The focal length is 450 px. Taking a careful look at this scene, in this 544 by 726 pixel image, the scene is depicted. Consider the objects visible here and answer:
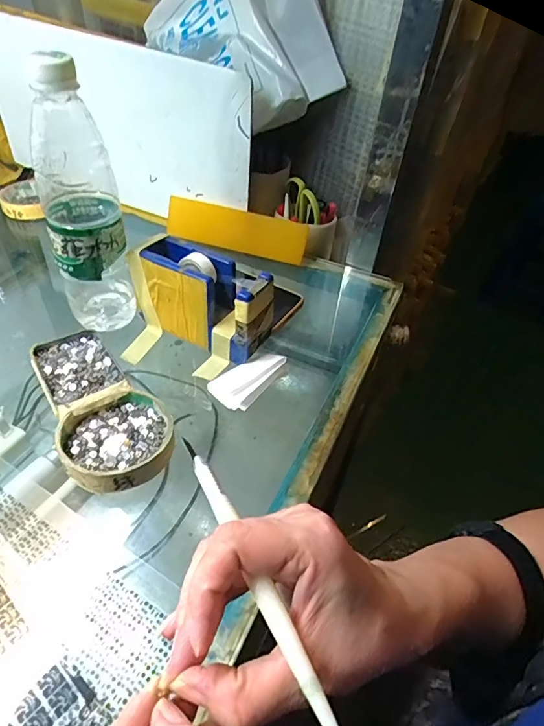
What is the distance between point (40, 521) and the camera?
30.2cm

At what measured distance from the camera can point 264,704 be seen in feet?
0.553

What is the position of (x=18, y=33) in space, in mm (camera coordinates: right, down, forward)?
(-322, -419, 568)

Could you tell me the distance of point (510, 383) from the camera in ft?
5.430

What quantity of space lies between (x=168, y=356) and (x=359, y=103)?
1.371ft

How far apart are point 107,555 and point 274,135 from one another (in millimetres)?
539

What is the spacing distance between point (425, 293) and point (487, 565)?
1.013 m

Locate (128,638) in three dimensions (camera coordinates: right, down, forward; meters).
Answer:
(-0.082, 0.157, 0.255)

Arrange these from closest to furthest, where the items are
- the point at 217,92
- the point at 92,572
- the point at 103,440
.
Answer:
the point at 92,572 < the point at 103,440 < the point at 217,92

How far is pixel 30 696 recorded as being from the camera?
232 millimetres

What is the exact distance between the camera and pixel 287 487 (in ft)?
1.114

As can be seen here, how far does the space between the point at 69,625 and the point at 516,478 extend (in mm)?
1779

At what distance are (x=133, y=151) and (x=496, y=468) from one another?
5.458 feet

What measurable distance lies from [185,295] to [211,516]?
9.85 inches

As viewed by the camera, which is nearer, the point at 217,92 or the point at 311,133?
the point at 217,92

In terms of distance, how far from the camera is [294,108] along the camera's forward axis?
541 millimetres

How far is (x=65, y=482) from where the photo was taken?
32.2 centimetres

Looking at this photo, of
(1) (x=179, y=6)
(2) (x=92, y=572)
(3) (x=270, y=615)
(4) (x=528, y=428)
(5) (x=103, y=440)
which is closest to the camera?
(3) (x=270, y=615)

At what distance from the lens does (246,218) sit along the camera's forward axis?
0.561m

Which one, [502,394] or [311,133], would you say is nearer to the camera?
[311,133]

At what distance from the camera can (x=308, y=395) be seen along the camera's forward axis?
63.9 centimetres

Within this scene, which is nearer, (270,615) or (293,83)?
(270,615)

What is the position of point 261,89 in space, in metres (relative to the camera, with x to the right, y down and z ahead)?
(-0.012, -0.316, 0.515)
